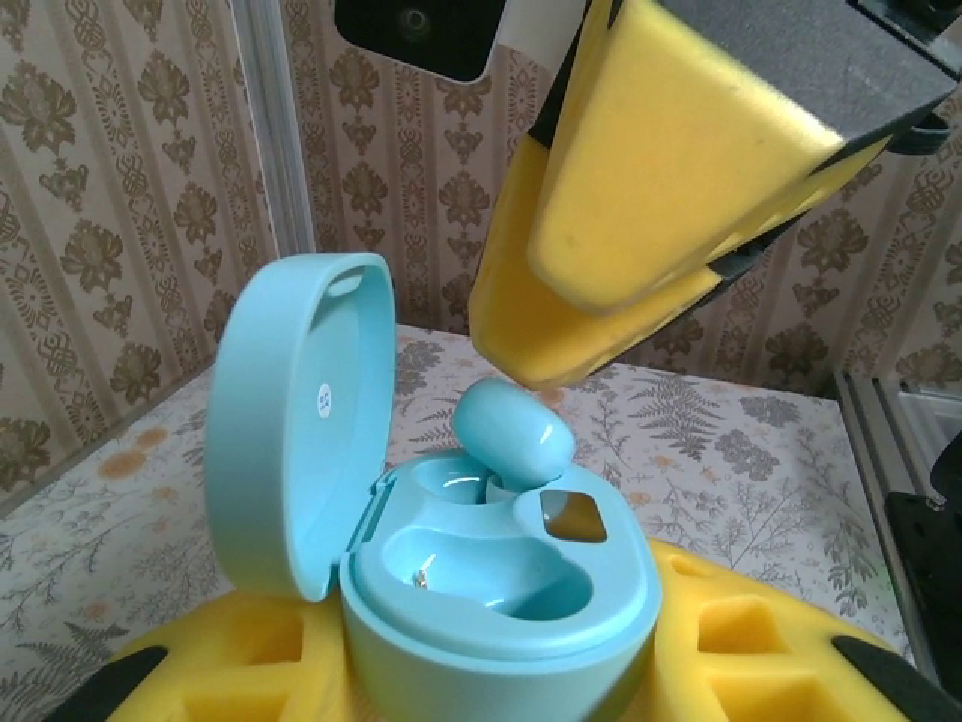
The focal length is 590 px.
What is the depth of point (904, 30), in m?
0.10
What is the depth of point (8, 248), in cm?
49.8
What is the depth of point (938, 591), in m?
0.42
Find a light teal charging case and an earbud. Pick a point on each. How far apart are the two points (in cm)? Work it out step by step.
Light teal charging case: pixel (492, 570), depth ≈ 7.8 cm
Earbud: pixel (502, 424), depth ≈ 9.2 cm
Gap in the image plane ≈ 1.8 cm
Depth gap = 9.2 - 7.8 = 1.4 cm
Total distance = sqrt(gap in the image plane^2 + depth gap^2) = sqrt(1.8^2 + 1.4^2) = 2.3 cm
